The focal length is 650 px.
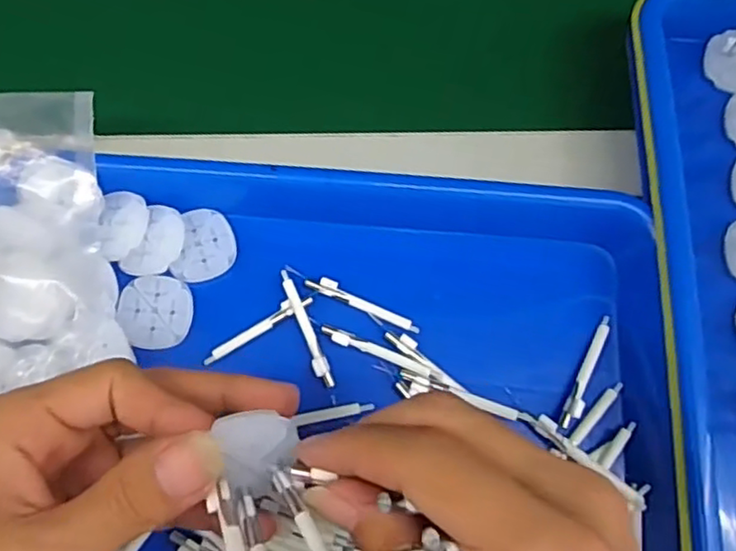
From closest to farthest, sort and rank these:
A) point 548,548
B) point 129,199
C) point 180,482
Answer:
point 548,548, point 180,482, point 129,199

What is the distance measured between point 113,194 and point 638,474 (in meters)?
0.277

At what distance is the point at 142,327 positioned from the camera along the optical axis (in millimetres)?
301

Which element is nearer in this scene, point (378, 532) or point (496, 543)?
point (496, 543)

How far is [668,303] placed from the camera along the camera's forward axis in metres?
0.302

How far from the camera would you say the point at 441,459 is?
0.574 ft

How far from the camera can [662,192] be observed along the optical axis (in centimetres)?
32.0

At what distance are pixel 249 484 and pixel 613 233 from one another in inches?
8.43

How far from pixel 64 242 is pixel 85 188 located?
0.088ft

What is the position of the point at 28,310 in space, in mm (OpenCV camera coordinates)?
(-144, 15, 261)

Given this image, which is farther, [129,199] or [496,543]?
[129,199]

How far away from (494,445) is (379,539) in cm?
4.3

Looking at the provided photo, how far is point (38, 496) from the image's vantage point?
19.1 centimetres

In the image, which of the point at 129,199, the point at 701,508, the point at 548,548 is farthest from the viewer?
the point at 129,199

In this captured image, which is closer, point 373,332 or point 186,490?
point 186,490

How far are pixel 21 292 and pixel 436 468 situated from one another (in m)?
0.189

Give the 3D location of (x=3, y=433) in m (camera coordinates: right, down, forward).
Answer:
(-0.111, 0.048, 0.189)

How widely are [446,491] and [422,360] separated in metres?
0.140

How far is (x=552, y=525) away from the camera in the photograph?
16.4 cm

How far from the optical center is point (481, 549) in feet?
0.541

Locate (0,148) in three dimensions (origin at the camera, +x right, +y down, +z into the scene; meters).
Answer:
(-0.167, -0.058, 0.276)

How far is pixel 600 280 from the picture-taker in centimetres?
33.5

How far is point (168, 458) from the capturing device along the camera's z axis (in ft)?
0.607
